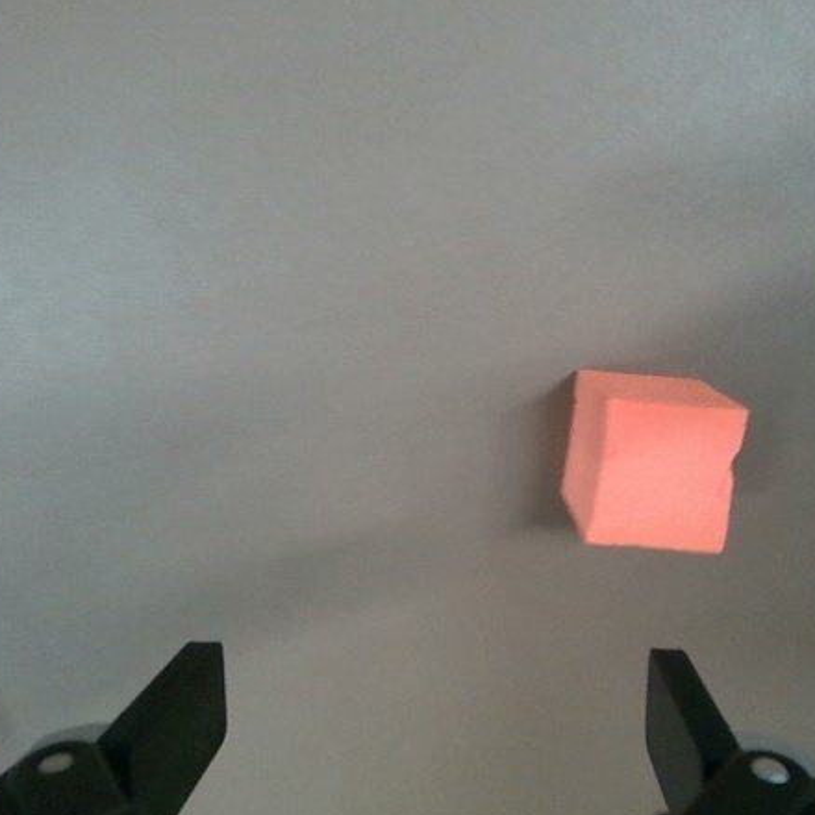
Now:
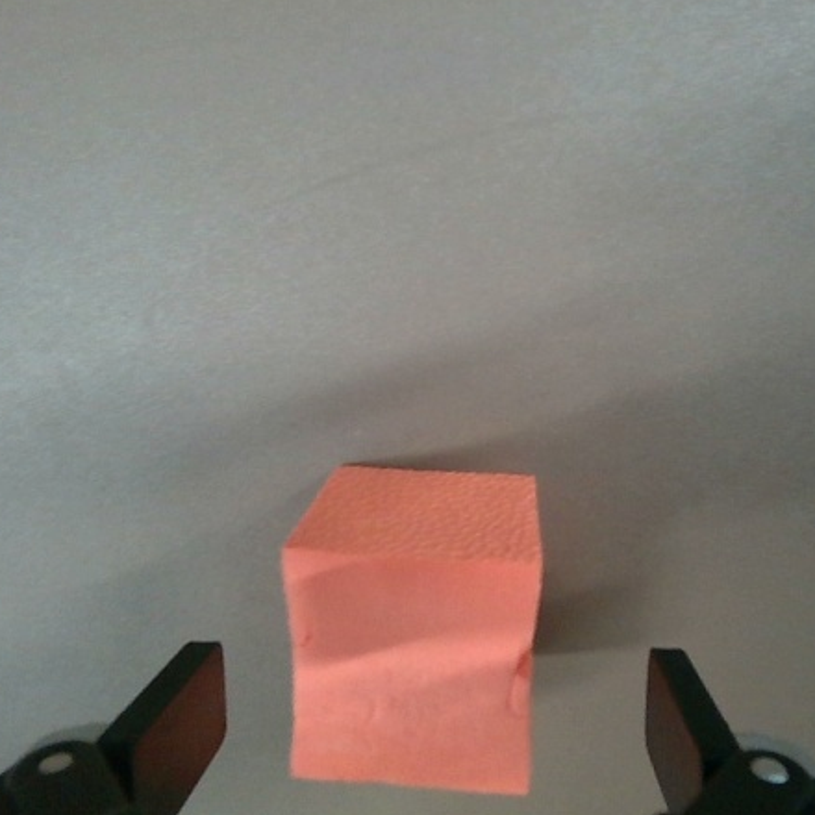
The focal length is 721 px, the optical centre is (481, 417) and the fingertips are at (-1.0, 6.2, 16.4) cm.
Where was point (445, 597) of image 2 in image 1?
[692, 429]
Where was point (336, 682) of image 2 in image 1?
[623, 481]
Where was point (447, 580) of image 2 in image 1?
[694, 419]
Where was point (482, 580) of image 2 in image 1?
[714, 419]
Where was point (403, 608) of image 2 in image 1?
[668, 435]
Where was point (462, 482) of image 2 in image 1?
[663, 378]
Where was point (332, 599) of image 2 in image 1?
[630, 429]
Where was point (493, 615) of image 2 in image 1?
[717, 440]
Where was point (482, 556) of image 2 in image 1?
[714, 406]
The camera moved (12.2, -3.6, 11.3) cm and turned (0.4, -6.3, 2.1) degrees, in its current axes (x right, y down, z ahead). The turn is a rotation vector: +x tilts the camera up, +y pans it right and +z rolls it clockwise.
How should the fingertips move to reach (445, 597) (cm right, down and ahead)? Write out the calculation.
Same point in image 1: (692, 429)
Lens distortion: small
Without the rotation = (692, 429) rotated by (-0.4, 6.3, -2.1) degrees = (782, 425)
Disparity in x = 782 - 445 = 337 px
Pixels from centre = 782 - 481 = 301 px
Depth = (focal length · move right - pixels from centre · move ahead) / disparity = (721 · 12.2 - 301 · 11.3) / 337 = (8796.2 - 3401.3) / 337 = 5394.9 / 337 = 16.0 cm
Right of the camera = (x - centre x) · depth / focal length = (445 - 481) · 16.0 / 721 = -0.8 cm
Down from the camera = (y - centre y) · depth / focal length = (597 - 417) · 16.0 / 721 = 4.0 cm
From the fingertips = (right, down, depth) - fingertips = (-0.8, 4.0, 16.0) - (-1.0, 6.2, 16.4) = (0.2, -2.2, -0.4) cm
Between the fingers? no
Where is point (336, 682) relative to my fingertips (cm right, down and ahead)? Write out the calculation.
Same point in image 1: (623, 481)
Lens distortion: small
Without the rotation = (623, 481) rotated by (-0.4, 6.3, -2.1) degrees = (710, 481)
Disparity in x = 710 - 336 = 374 px
Pixels from centre = 710 - 481 = 229 px
Depth = (focal length · move right - pixels from centre · move ahead) / disparity = (721 · 12.2 - 229 · 11.3) / 374 = (8796.2 - 2587.7) / 374 = 6208.5 / 374 = 16.6 cm
Right of the camera = (x - centre x) · depth / focal length = (336 - 481) · 16.6 / 721 = -3.3 cm
Down from the camera = (y - centre y) · depth / focal length = (682 - 417) · 16.6 / 721 = 6.1 cm
From the fingertips = (right, down, depth) - fingertips = (-3.3, 6.1, 16.6) - (-1.0, 6.2, 16.4) = (-2.3, -0.1, 0.2) cm
Between the fingers? maybe
